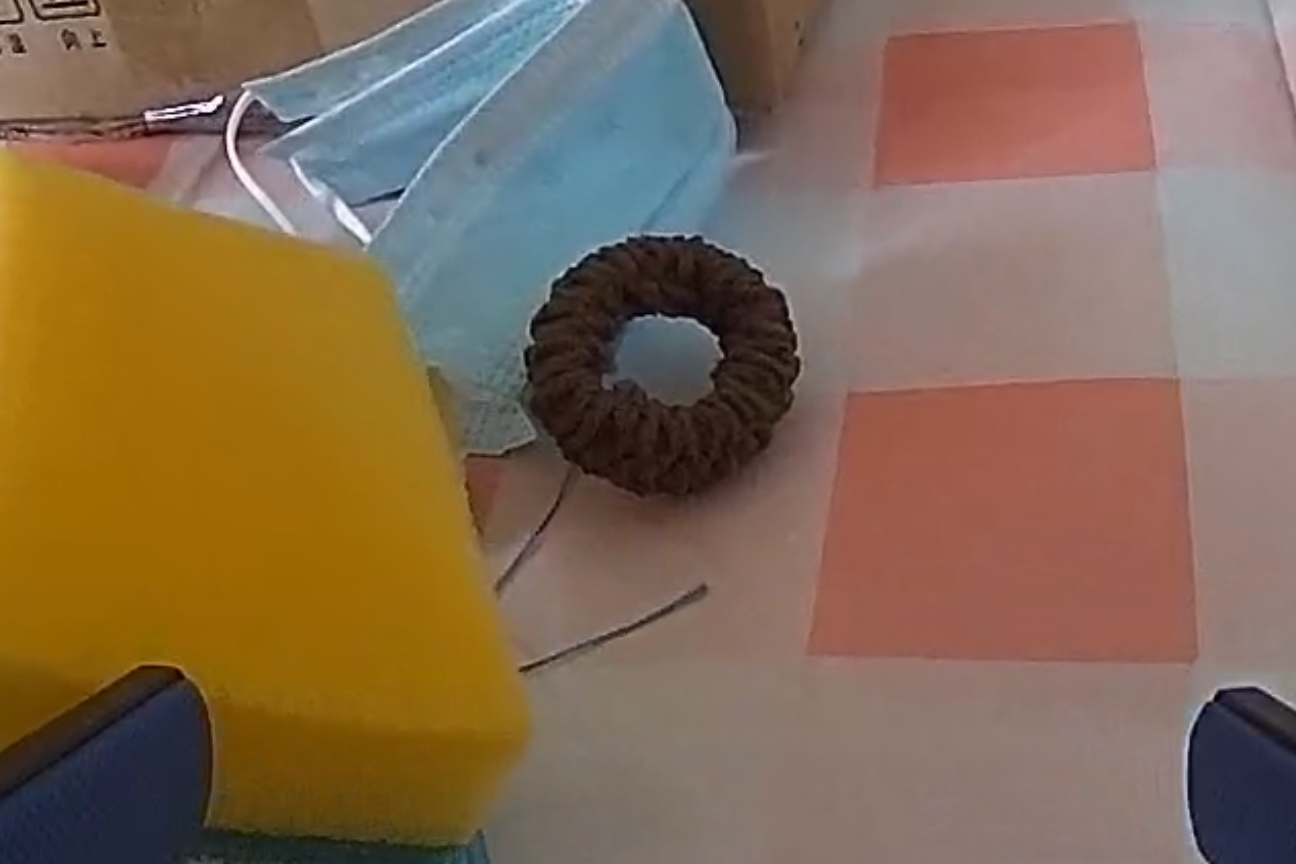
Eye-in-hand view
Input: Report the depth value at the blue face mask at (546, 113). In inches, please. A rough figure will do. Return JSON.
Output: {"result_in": 10}
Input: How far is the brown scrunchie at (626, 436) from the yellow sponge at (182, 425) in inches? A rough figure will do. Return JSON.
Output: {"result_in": 3}
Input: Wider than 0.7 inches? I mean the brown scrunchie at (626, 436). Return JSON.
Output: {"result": true}
